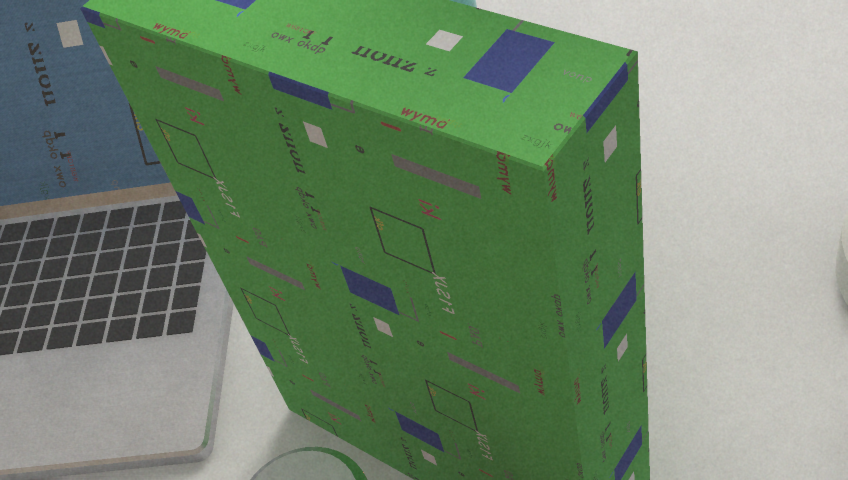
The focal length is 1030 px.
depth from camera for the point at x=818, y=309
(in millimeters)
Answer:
554 millimetres.
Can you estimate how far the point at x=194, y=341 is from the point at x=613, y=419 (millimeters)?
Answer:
286 millimetres.
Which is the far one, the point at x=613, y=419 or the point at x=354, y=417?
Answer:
The point at x=354, y=417.
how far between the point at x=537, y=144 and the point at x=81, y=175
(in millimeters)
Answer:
483 millimetres.
